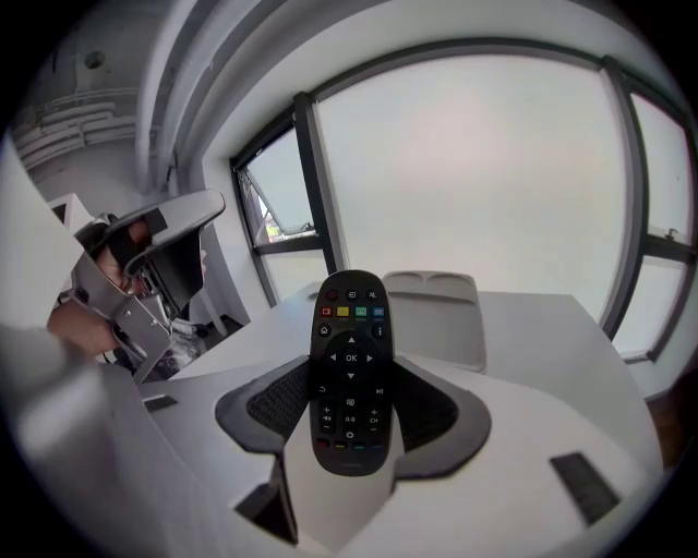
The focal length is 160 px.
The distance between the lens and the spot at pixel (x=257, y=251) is 137 centimetres.
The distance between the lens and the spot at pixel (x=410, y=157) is 60 centimetres.
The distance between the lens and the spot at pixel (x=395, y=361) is 10 centimetres.
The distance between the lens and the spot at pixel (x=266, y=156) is 99 centimetres.
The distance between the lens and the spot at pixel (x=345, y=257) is 97 centimetres.
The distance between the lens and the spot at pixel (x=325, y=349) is 10 centimetres.
